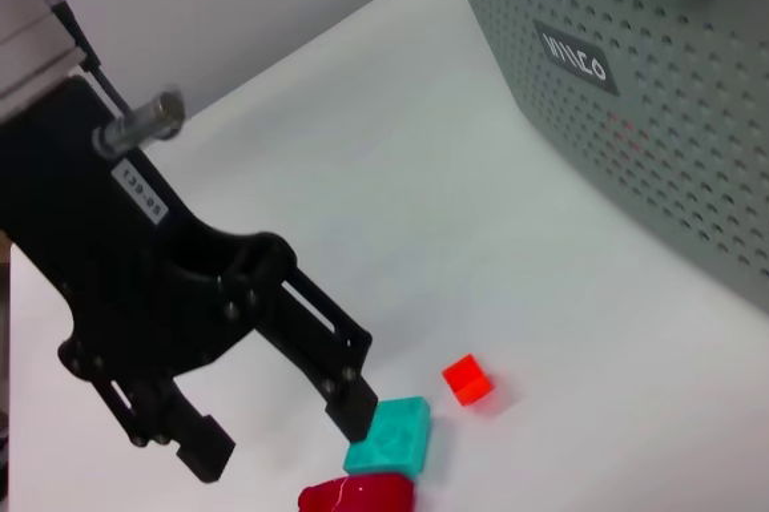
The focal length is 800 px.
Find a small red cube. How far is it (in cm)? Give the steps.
Location: (466, 379)
Endpoints: (456, 362), (481, 400)
Size in pixels = √((481 - 456)² + (400 - 362)²) = 45 px
Physical size ≈ 1.8 cm
Distance from the camera = focal length · physical size / size in pixels = 800 · 1.8 / 45 = 32.0 cm
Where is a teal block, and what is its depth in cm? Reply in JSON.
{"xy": [393, 436], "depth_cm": 33.3}
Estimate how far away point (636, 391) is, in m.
0.310
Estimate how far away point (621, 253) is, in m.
0.365
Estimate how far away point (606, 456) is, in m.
0.296
